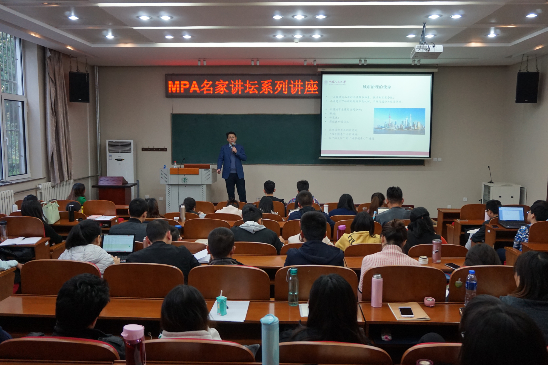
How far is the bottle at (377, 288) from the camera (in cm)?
275.3
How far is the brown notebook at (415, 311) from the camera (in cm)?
269.0
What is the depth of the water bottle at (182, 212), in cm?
599.5
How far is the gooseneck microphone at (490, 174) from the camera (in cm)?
1013.2
